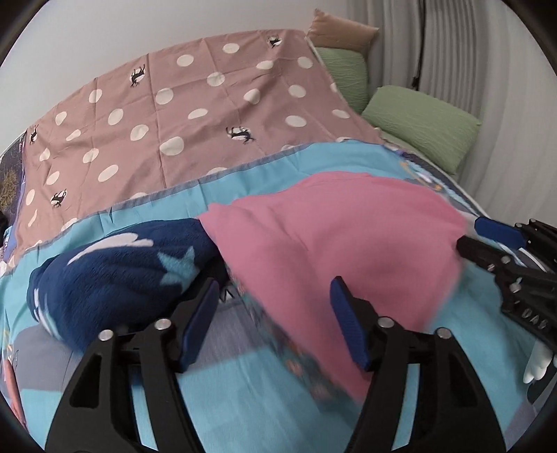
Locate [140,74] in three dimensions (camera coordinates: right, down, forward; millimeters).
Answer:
(-531, -595, 551)

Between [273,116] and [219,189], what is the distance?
0.356 meters

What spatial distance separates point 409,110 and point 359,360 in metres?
0.981

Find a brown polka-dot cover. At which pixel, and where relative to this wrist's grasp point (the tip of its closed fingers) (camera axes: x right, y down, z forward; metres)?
[181,105], offset (-0.327, -0.453, 0.471)

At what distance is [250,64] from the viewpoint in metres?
0.668

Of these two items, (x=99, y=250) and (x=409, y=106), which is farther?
(x=409, y=106)

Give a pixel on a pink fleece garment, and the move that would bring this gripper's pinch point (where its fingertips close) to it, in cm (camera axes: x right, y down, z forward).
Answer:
(334,240), offset (4.5, -2.3, 3.0)

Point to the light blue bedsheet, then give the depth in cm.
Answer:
[244,394], 11.5 cm

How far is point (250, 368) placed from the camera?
0.131m

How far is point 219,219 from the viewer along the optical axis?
0.690ft

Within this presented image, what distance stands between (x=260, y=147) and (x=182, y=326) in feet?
1.740

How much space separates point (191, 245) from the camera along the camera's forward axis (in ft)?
0.606

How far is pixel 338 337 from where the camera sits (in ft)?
0.339

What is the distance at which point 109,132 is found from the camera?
51.9 centimetres

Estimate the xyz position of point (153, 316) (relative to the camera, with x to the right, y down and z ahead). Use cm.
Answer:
(-8.6, 6.3, 12.2)

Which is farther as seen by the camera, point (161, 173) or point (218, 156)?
point (218, 156)

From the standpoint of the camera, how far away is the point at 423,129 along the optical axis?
626 mm

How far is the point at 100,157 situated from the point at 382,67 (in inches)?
55.67

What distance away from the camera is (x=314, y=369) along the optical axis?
0.385 feet

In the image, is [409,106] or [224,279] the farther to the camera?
[409,106]
